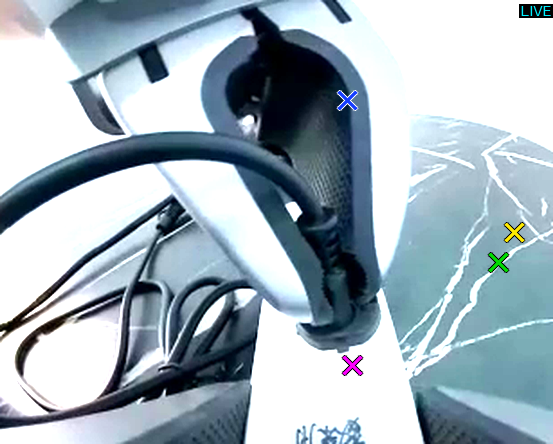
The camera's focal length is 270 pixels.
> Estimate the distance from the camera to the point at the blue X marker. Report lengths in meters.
0.101 m
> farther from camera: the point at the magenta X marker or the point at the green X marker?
the point at the green X marker
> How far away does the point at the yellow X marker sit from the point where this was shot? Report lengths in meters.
0.146 m
